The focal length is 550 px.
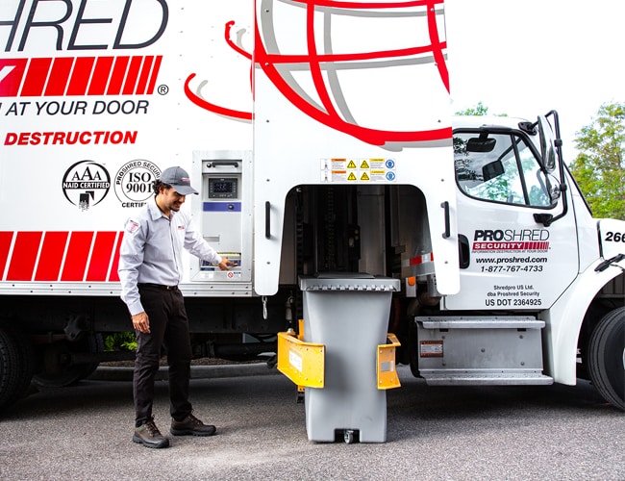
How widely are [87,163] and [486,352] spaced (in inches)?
141

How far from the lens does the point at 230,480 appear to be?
3.00m

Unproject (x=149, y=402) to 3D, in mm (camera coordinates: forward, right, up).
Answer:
(3799, -1119, -1113)

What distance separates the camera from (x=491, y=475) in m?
3.06

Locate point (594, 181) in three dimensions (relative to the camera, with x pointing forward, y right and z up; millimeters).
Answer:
(20703, 10562, 2213)

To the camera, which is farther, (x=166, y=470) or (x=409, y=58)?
(x=409, y=58)

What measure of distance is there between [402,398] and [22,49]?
14.9 ft

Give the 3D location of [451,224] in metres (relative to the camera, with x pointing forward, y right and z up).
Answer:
(3.84, 0.96, 0.11)

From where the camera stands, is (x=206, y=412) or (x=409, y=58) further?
(x=206, y=412)

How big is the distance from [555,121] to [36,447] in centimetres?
464

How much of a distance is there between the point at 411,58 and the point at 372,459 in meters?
2.71

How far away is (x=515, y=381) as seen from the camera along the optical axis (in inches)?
175

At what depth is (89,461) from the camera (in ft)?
11.3

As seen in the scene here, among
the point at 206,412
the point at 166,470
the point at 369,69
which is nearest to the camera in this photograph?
the point at 166,470

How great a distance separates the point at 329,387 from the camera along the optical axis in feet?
12.1

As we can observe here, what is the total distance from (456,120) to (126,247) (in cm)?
297

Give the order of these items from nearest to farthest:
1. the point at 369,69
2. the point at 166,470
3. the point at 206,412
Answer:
the point at 166,470, the point at 369,69, the point at 206,412

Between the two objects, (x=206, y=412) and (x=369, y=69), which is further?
(x=206, y=412)

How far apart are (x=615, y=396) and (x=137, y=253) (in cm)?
386

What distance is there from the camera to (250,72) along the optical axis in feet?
14.6

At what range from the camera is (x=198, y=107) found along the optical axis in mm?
4414

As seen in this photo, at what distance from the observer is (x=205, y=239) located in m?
4.33

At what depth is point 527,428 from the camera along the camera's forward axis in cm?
412
